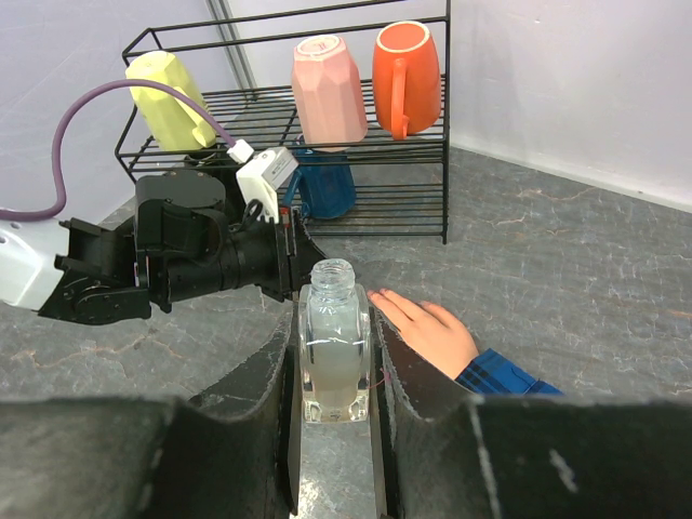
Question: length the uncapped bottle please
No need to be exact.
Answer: 2 inches

